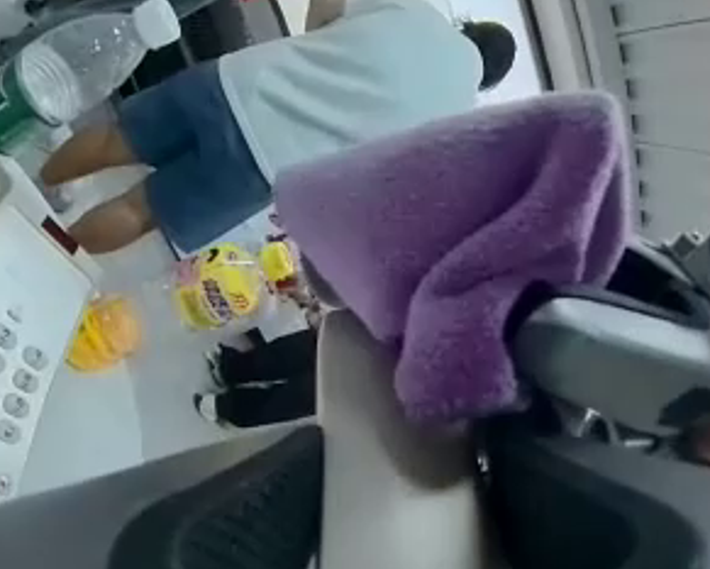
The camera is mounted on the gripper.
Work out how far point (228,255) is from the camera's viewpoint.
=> 31.0 centimetres.
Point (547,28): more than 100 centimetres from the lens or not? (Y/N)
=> Y.
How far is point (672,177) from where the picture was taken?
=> 185.2 centimetres.
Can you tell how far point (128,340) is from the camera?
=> 31.5 centimetres.
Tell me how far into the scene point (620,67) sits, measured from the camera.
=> 178.1 centimetres.
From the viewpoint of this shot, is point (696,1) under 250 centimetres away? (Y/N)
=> Y.
